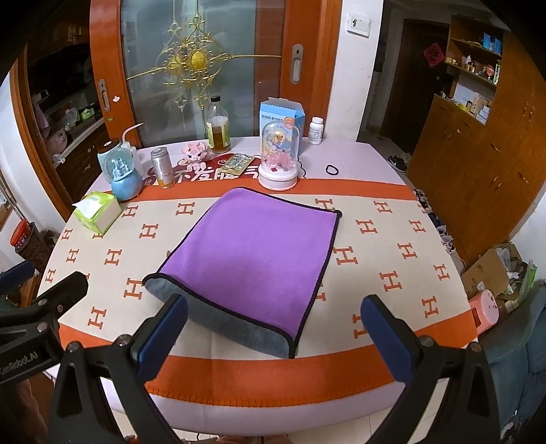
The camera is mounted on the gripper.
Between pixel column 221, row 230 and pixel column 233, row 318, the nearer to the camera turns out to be pixel column 233, row 318.
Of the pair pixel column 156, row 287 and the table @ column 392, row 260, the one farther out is the table @ column 392, row 260.
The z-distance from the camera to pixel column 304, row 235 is 43.3cm.
